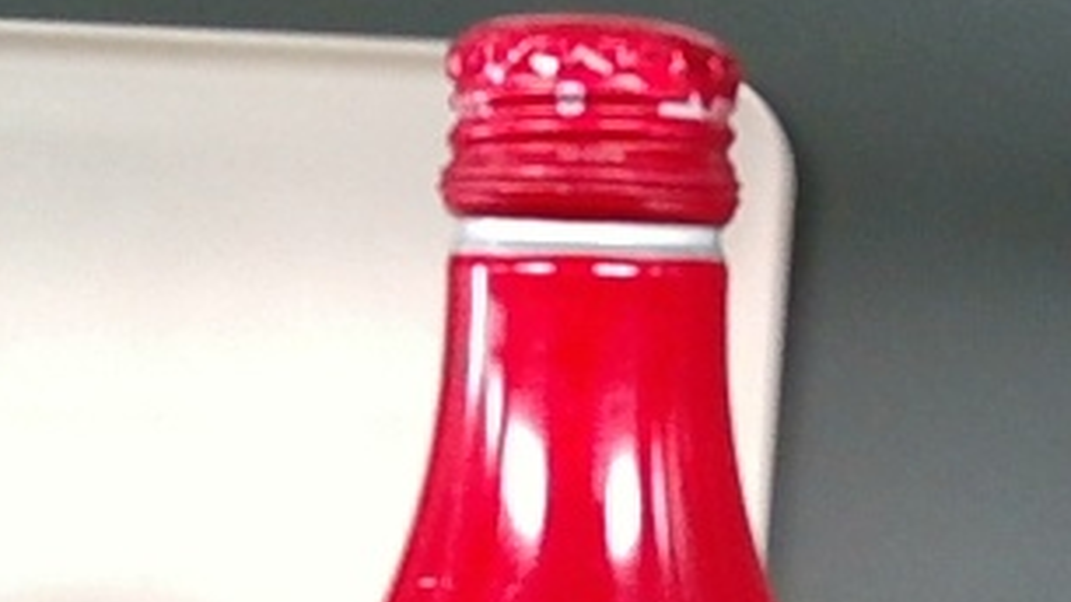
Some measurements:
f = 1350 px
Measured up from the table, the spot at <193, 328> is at 0.0 inches.
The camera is 15.9 inches above the table.
